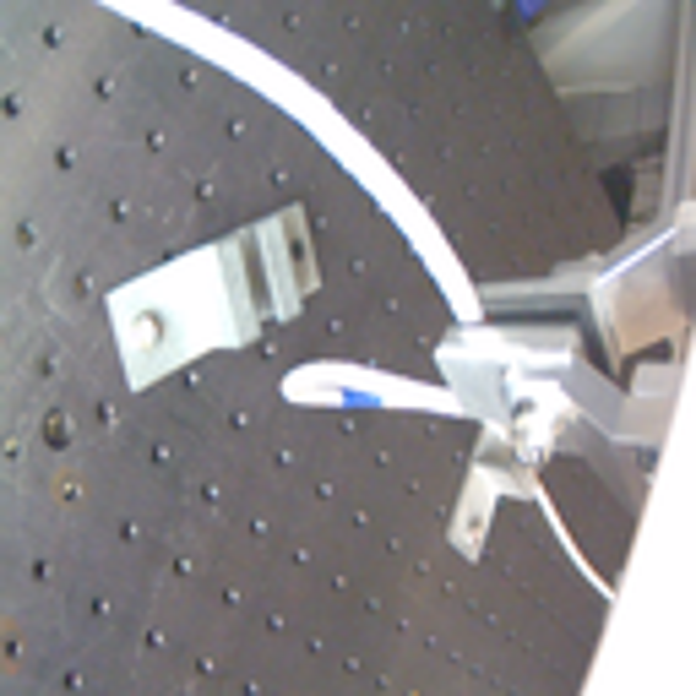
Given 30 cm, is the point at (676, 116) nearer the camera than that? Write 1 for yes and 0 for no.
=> 0
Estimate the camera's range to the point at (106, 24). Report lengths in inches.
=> 7.4 in
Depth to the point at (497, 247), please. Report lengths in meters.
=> 0.326 m
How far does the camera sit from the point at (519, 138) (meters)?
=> 0.341 m
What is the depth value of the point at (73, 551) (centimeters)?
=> 18.5 cm
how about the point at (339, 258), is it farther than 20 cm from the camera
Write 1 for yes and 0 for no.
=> 1
